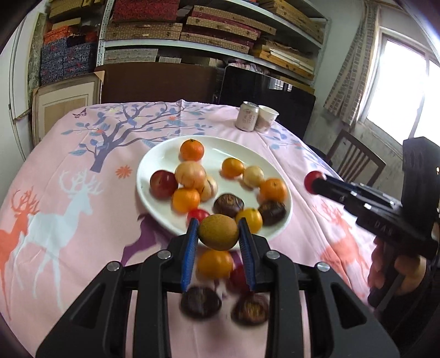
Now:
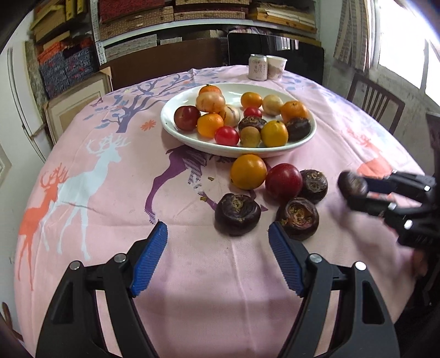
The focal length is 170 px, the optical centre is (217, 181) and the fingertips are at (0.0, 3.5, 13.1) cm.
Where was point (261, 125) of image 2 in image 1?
[237, 207]
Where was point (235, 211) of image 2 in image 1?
[198, 303]
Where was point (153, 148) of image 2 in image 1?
[125, 207]
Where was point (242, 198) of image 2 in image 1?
[206, 291]
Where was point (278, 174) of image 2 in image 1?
[242, 273]
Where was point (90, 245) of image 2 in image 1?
[65, 304]
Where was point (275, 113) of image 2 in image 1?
[254, 186]
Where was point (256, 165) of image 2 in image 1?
[224, 261]
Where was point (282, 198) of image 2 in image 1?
[242, 293]
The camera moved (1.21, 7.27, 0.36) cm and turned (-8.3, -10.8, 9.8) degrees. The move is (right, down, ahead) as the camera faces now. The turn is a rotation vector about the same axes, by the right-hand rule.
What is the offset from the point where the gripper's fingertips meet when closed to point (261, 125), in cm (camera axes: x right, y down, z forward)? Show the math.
In image 1: (237, 207)
Lens distortion: too large to triangulate
Estimated depth ≈ 22.3 cm
Right of the camera ≈ 6.2 cm
Down from the camera ≈ -7.8 cm
Offset = (right, down, depth) - fingertips = (6.2, -7.8, 22.3) - (0.0, 3.5, 13.1) = (6.2, -11.3, 9.2) cm
If I closed now, would that point be between the fingertips? no
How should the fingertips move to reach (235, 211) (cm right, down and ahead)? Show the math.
In image 1: (198, 303)
Lens distortion: too large to triangulate
Estimated depth ≈ 14.3 cm
Right of the camera = (x - centre x) * depth / focal length = (235 - 217) * 14.3 / 170 = 1.5 cm
Down from the camera = (y - centre y) * depth / focal length = (211 - 181) * 14.3 / 170 = 2.5 cm
Offset = (right, down, depth) - fingertips = (1.5, 2.5, 14.3) - (0.0, 3.5, 13.1) = (1.5, -1.0, 1.2) cm
If I closed now, would that point be between the fingertips? maybe
